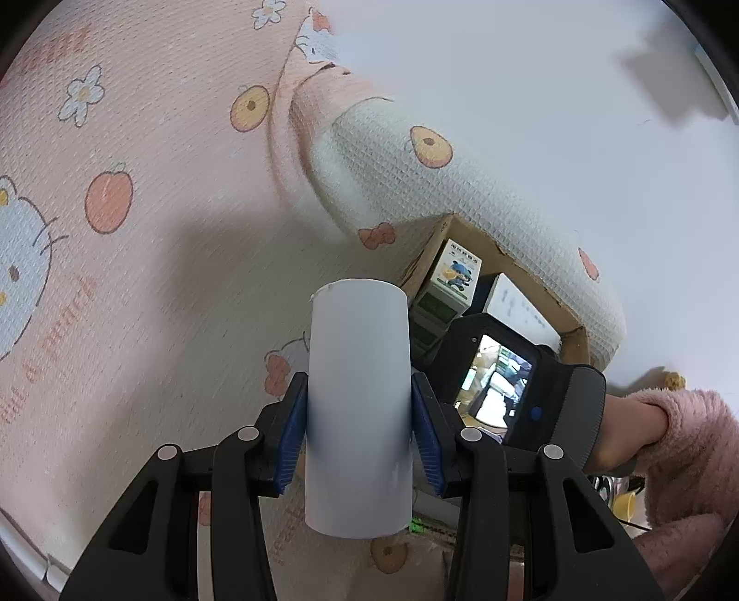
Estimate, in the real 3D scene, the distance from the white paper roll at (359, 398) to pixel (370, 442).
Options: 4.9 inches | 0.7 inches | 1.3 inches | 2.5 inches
0.7 inches
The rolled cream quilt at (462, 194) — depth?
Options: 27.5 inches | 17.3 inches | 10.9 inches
10.9 inches
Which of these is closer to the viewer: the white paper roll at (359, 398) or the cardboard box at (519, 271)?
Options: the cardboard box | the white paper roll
the white paper roll
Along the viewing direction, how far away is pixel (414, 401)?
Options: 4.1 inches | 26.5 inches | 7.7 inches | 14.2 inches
4.1 inches
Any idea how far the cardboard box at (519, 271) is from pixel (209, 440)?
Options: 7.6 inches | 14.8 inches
14.8 inches
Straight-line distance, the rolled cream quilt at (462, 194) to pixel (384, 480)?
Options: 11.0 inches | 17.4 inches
11.0 inches
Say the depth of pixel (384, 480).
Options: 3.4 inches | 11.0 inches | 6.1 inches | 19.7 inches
3.4 inches
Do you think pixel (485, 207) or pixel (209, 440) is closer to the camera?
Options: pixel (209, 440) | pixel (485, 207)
pixel (209, 440)
